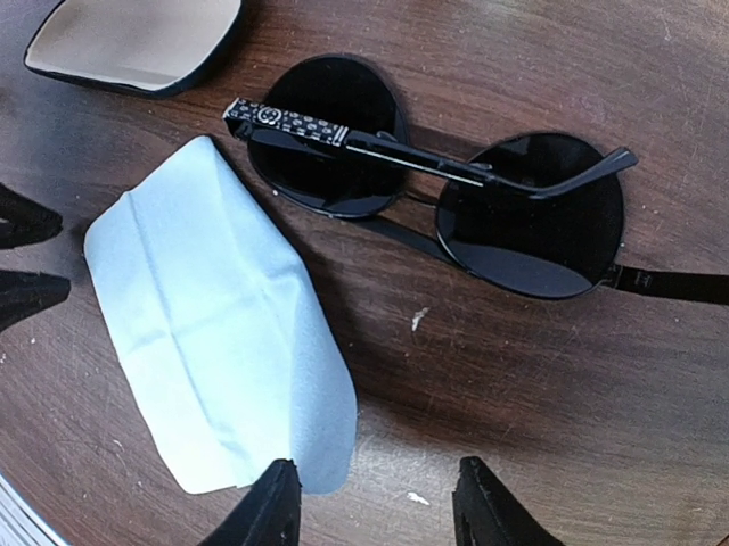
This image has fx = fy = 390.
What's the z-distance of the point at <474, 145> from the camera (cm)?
12.3 centimetres
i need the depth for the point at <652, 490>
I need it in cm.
10.9 centimetres
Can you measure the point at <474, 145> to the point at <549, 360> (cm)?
7.7 centimetres
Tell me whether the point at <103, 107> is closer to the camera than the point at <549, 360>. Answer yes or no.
no
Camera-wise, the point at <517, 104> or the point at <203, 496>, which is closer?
the point at <517, 104>
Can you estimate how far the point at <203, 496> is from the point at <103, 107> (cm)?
19.6 centimetres
